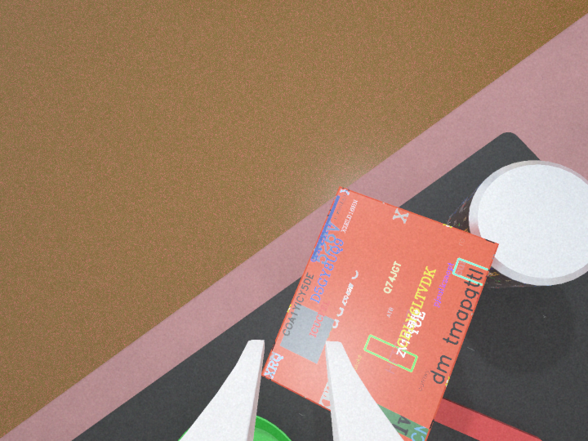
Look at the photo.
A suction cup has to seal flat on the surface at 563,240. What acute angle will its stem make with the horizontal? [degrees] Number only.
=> 90
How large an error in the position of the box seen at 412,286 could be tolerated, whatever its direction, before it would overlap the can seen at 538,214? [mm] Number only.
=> 9
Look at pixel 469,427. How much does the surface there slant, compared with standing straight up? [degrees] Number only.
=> 90
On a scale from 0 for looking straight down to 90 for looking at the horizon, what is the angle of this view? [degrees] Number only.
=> 15
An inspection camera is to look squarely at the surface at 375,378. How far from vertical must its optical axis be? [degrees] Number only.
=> 0
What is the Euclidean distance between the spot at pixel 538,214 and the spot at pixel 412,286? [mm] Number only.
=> 108
